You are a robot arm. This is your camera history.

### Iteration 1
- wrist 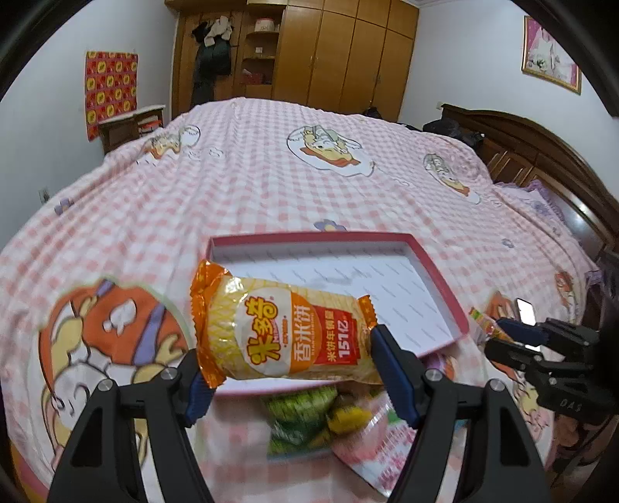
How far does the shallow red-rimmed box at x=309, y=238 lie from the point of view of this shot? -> About 29.5 cm
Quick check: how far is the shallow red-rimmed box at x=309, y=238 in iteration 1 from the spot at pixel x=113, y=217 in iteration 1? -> About 32.1 cm
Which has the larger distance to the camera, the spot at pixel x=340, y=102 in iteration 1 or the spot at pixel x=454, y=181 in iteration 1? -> The spot at pixel x=340, y=102 in iteration 1

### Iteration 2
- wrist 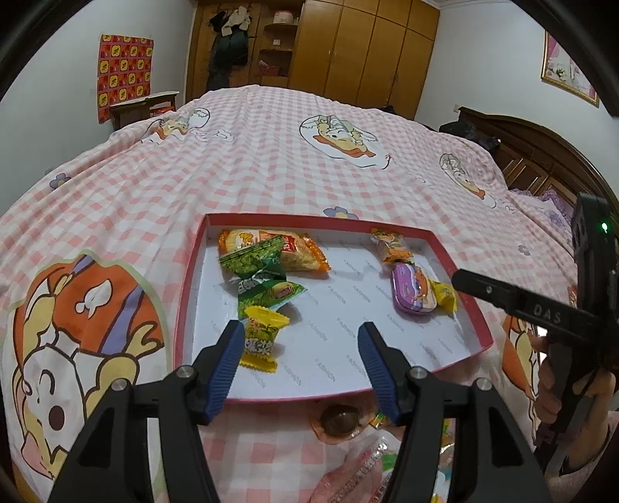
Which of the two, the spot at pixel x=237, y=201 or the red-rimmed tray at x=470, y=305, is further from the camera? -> The spot at pixel x=237, y=201

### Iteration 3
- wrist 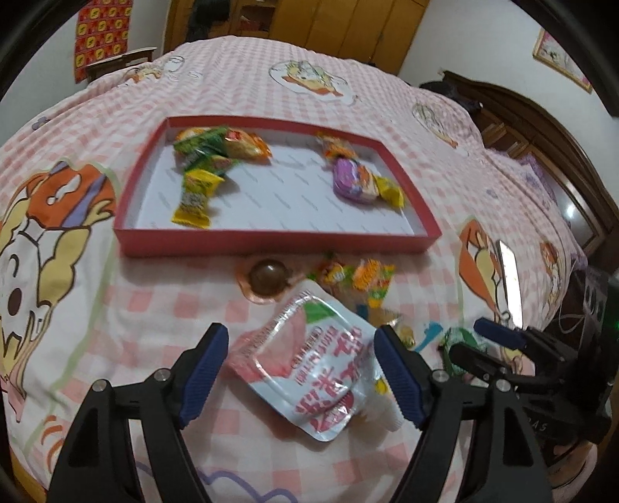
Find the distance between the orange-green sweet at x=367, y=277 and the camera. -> About 15.8 cm
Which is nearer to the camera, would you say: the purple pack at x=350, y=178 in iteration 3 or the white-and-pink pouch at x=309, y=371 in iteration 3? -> The white-and-pink pouch

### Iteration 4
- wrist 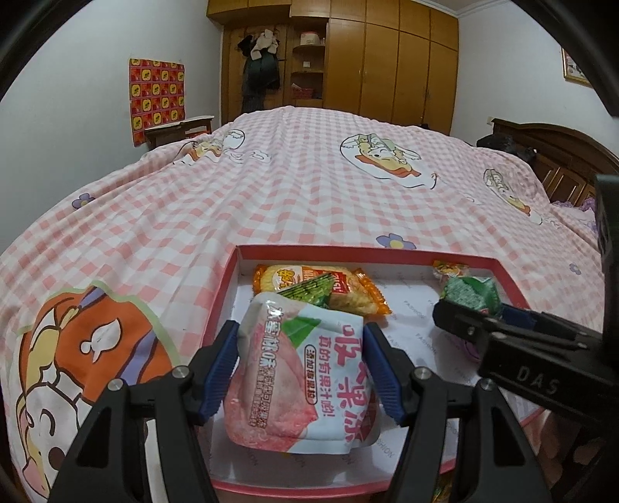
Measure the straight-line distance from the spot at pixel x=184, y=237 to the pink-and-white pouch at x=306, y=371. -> About 21.6 cm
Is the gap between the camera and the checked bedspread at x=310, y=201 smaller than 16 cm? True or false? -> False
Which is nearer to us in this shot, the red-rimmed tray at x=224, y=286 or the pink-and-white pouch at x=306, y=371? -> The pink-and-white pouch
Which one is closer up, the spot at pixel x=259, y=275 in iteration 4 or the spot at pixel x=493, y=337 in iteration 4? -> The spot at pixel x=493, y=337 in iteration 4
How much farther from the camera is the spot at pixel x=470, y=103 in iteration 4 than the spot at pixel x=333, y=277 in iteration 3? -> 147.7 cm
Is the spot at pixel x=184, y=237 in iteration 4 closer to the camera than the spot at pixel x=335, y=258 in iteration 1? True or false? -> True
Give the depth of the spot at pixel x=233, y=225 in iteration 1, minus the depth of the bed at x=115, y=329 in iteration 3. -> 21.5 cm
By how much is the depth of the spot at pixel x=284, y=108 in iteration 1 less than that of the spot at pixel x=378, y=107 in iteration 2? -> 150.5 cm
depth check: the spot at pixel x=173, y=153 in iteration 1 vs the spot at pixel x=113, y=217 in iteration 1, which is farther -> The spot at pixel x=173, y=153 in iteration 1
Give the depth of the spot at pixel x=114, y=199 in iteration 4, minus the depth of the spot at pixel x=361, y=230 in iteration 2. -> 4.6 cm
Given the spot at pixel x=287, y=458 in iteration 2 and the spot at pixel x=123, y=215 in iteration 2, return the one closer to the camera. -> The spot at pixel x=287, y=458 in iteration 2
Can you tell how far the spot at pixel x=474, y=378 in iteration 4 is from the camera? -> About 13.3 cm
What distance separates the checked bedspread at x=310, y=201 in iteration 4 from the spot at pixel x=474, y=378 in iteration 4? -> About 30.3 cm
